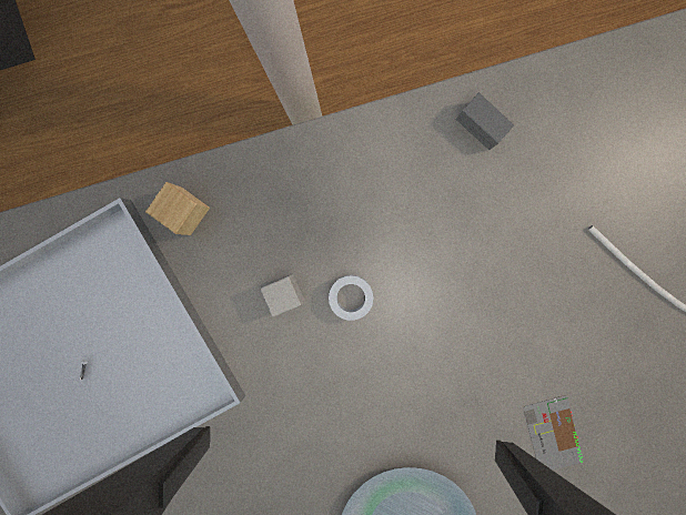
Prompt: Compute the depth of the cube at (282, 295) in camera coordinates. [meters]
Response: 0.406 m.

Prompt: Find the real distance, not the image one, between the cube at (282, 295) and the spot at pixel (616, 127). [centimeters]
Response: 42.1 cm.

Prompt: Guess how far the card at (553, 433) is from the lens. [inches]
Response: 17.0 in.

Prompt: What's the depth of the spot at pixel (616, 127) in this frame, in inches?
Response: 16.7 in.

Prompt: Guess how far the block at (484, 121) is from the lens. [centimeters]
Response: 40.1 cm.

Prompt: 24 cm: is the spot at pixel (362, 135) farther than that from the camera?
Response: Yes.

